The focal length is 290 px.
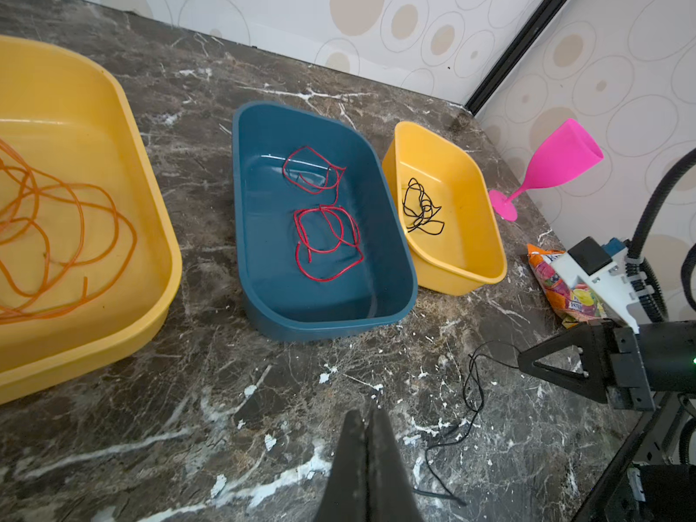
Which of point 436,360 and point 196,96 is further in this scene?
point 196,96

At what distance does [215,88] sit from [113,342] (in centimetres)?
34.5

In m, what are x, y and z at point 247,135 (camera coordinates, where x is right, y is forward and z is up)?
(-0.107, 0.323, 0.127)

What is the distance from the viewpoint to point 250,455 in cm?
22.0

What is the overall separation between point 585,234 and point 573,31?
40.9 centimetres

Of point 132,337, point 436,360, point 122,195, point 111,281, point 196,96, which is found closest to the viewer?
point 132,337

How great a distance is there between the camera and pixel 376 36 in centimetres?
57.4

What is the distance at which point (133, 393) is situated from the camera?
21.3 centimetres

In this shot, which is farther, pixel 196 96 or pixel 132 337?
pixel 196 96

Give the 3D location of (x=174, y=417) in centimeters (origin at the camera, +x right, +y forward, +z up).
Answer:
(-12.2, 21.5, -10.3)

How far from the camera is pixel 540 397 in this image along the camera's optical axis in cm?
36.5

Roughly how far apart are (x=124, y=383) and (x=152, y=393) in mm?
19

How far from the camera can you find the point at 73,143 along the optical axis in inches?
10.83

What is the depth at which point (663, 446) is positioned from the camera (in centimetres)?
41.2

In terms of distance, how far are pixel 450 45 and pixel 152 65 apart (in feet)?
1.923

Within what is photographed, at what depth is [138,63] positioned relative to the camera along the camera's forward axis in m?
0.362

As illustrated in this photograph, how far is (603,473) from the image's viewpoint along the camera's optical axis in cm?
34.7

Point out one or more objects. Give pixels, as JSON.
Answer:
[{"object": "strand", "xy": [470, 393]}]
